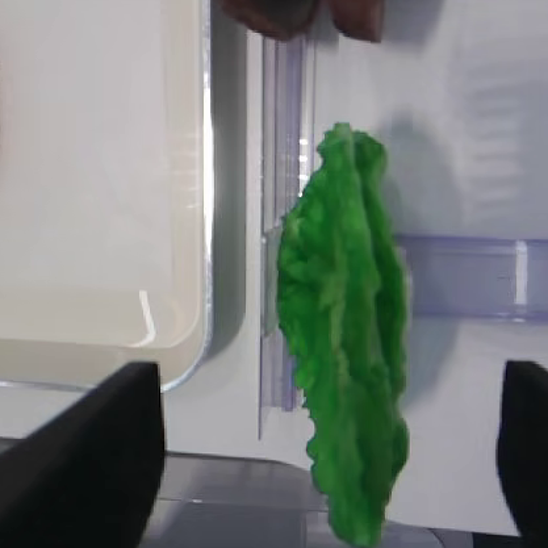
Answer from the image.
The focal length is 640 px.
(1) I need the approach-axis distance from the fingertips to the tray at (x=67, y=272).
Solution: Around 14.9 cm to go.
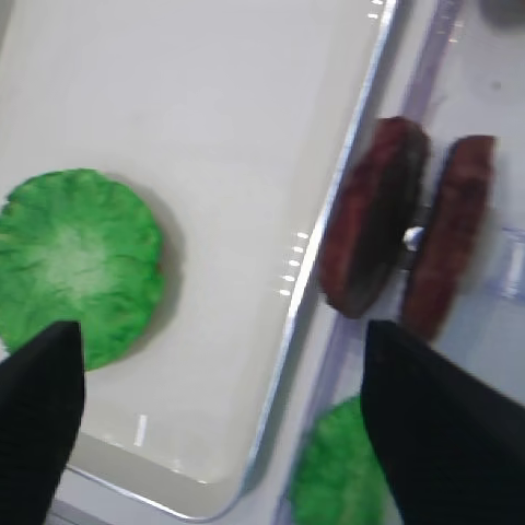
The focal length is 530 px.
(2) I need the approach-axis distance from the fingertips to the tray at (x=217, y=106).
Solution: Around 21.7 cm to go.
